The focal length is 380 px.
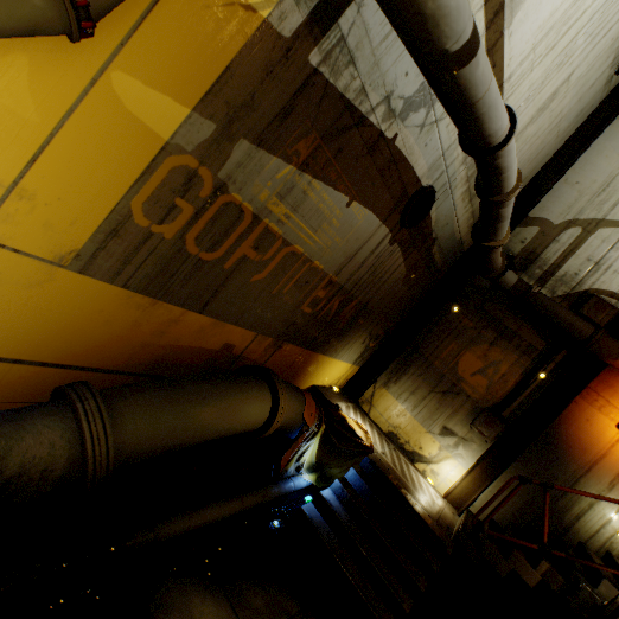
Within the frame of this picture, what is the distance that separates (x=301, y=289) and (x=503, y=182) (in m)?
3.25

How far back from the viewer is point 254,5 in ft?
9.28

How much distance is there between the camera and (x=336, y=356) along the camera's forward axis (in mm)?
8619

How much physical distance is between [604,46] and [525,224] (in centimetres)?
382

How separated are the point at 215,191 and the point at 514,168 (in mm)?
3990

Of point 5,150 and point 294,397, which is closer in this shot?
point 5,150

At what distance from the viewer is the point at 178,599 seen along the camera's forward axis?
3.91m

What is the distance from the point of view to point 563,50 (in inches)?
249

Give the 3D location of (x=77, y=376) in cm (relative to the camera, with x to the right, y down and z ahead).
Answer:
(-249, 71, 414)

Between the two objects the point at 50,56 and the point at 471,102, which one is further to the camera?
the point at 471,102

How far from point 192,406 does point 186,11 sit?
333 cm

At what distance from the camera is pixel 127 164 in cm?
302

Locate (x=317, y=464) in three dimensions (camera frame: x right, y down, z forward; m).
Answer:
(0.16, 3.08, 7.71)

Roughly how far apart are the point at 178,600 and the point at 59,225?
12.2 feet

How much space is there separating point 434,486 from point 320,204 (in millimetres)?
7440

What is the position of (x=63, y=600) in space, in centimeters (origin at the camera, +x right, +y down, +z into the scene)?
(-196, 231, 316)

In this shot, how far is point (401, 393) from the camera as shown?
9865 millimetres

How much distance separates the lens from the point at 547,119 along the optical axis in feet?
25.4

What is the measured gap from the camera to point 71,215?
3008 mm

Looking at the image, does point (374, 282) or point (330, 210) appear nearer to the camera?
point (330, 210)

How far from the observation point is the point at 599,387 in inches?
319

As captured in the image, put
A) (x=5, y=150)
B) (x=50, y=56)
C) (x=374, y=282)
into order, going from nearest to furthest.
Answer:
(x=50, y=56)
(x=5, y=150)
(x=374, y=282)

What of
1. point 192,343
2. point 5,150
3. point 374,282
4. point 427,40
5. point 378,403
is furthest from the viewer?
point 378,403
